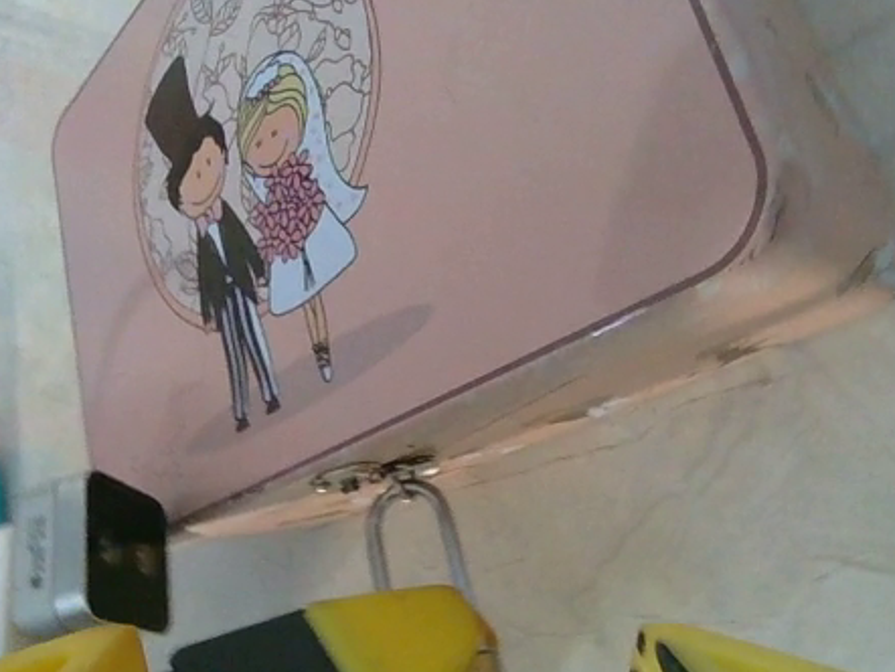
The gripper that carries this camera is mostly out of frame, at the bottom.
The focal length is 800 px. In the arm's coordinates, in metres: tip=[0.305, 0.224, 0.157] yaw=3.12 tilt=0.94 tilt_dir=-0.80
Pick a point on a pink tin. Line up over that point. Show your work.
Pink tin: at (505, 181)
Going straight down, the gripper lands at: (794, 567)
Gap right in the image ≈ -0.020 m
Gap up in the image ≈ 0.081 m
Image right, in the arm's axes = (cos(yaw), sin(yaw)) = (cos(3.12), sin(3.12)) = (-1.000, 0.022)
Image up, in the arm's axes = (-sin(yaw), cos(yaw)) = (-0.022, -1.000)
Move = gap right × image right + gap up × image up = -0.020 × (-1.000, 0.022) + 0.081 × (-0.022, -1.000) = (0.018, -0.081) m
New position = tip + move = (0.305, 0.224) + (0.018, -0.081) = (0.323, 0.143) m
Length of the move = √(0.018² + (-0.081)²) = 0.083 m
Already lined up (within 0.02 m)? 0.083 ≥ 0.02, so no
